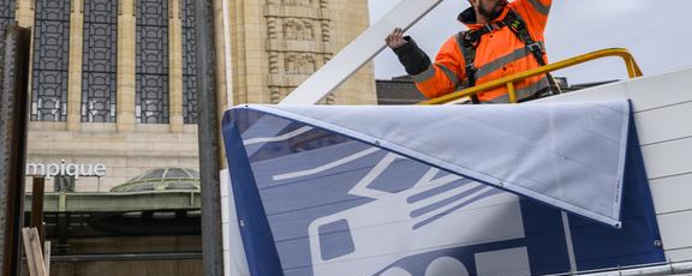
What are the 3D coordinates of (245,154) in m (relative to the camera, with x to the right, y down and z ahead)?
(-0.95, 0.15, 7.04)

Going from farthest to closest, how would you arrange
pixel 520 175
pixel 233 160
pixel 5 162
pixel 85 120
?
1. pixel 85 120
2. pixel 5 162
3. pixel 233 160
4. pixel 520 175

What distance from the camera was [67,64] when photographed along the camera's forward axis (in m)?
22.5

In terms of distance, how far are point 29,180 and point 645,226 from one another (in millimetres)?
18754

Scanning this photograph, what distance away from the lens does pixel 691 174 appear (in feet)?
19.4

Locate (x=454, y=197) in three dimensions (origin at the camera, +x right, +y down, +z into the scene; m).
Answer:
(0.91, 0.50, 6.40)

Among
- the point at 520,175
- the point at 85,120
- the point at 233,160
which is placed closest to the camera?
the point at 520,175

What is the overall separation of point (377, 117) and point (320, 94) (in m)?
1.91

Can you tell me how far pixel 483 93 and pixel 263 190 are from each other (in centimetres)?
261

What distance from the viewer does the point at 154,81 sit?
2313cm

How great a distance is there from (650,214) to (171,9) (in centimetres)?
2006

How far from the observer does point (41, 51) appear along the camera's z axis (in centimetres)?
2245

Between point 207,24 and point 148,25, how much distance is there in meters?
16.1

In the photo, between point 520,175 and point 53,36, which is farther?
point 53,36

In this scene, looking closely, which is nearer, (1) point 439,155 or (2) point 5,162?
(1) point 439,155

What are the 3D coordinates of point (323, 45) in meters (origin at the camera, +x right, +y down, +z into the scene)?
(-0.73, -2.99, 24.27)

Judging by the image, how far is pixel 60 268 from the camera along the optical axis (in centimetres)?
2067

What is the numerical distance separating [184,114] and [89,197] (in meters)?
4.79

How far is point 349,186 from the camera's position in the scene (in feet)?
22.1

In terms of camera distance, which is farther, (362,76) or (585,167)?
(362,76)

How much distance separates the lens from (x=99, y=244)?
21472 mm

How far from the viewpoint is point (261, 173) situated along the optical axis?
22.8ft

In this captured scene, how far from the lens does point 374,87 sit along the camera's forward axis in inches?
975
